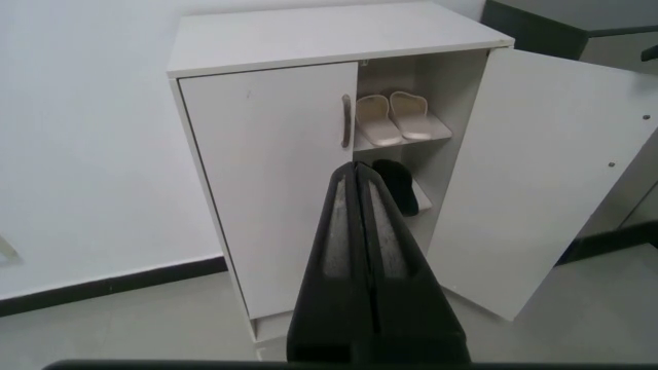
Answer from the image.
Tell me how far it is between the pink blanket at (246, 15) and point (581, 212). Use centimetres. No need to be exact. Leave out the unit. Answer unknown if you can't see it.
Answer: unknown
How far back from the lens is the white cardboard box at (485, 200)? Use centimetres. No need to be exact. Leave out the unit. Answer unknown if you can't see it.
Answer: unknown
Give the pixel coordinates of a cabinet. Answer unknown if you can't see it.
Answer: (307, 37)
